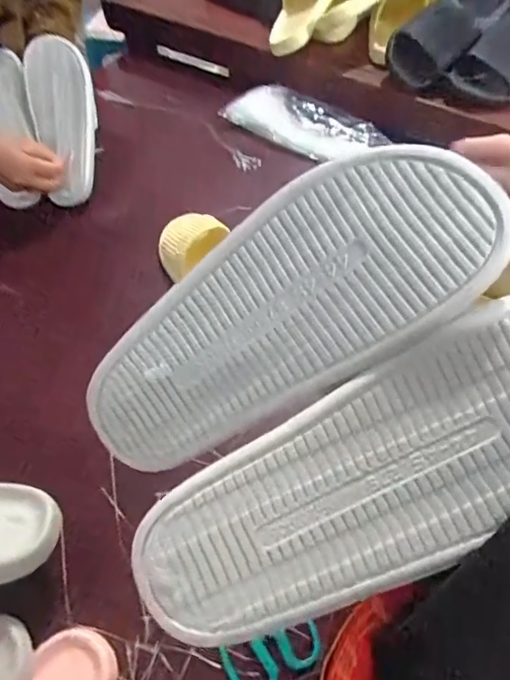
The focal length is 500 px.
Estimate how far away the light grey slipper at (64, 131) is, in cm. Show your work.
Edges: (49, 34), (83, 203)
Real size across the view ≈ 28.2 cm
Size in pixels = √((83 − 49)² + (203 − 34)²) = 172 px
Distance from the camera = focal length × real size / size in pixels = 500 × 28.2 / 172 = 82.0 cm
